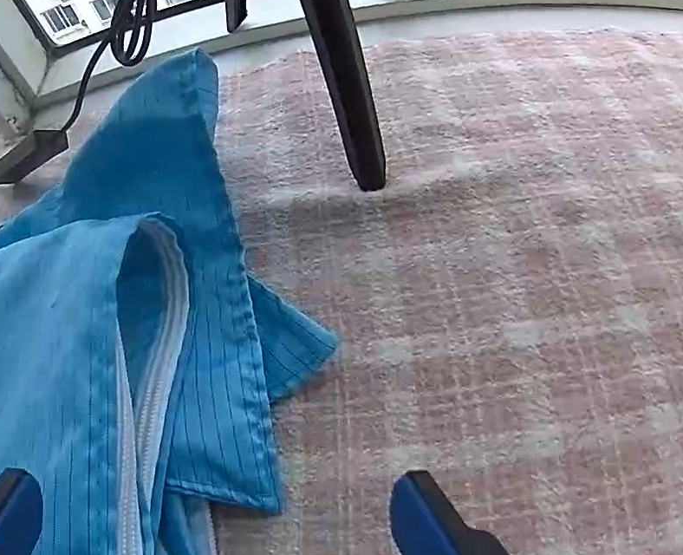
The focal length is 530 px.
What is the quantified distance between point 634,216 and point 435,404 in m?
0.127

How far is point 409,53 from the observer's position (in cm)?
29.8

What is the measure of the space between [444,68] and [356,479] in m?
0.224

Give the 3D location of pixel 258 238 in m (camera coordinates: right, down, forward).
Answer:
(-0.037, -0.018, 0.237)

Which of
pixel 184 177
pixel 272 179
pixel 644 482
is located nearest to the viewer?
pixel 644 482

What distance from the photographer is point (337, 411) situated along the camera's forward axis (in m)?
0.186

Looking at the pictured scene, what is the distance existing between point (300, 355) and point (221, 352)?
0.029 meters

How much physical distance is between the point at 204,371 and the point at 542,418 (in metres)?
0.118

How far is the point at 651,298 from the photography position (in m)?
0.191

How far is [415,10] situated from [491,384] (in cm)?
24.7

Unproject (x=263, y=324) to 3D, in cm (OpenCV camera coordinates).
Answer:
(-2.8, 1.7, 19.0)

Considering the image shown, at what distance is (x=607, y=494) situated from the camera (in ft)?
0.505

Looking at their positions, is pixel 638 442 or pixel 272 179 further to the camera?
pixel 272 179

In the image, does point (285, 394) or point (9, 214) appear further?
point (9, 214)

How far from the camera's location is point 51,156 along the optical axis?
28.2 centimetres

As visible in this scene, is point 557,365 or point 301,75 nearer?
point 557,365

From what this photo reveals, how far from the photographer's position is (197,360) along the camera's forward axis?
0.573ft

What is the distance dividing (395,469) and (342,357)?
4.7 cm

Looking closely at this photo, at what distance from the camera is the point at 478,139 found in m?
0.251

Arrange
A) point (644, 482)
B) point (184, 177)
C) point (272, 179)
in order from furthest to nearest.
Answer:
point (272, 179)
point (184, 177)
point (644, 482)

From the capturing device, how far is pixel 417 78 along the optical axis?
0.932 feet

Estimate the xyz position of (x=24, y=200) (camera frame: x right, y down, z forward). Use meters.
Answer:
(-0.191, -0.052, 0.285)

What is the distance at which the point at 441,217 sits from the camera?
0.747 feet
